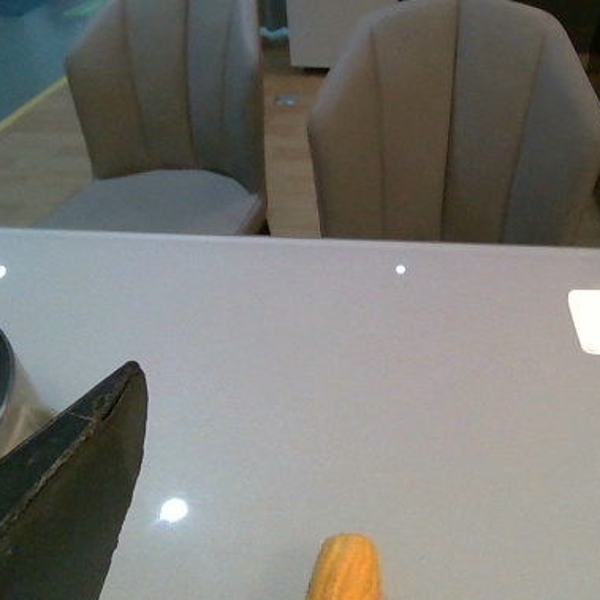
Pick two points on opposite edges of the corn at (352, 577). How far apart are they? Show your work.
Real size ≈ 4.2 cm
Opposite edges: (311, 577), (380, 577)
Size in the image = 380 − 311 = 69 px
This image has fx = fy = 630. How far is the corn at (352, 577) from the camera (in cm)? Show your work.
Distance = focal length × real size / size in the image = 630 × 4.2 / 69 = 38.3 cm
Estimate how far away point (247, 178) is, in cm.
148.0
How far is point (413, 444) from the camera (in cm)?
53.0
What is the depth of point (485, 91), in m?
1.07
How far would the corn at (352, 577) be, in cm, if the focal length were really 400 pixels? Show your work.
Distance = focal length × real size / size in the image = 400 × 4.2 / 69 = 24.3 cm
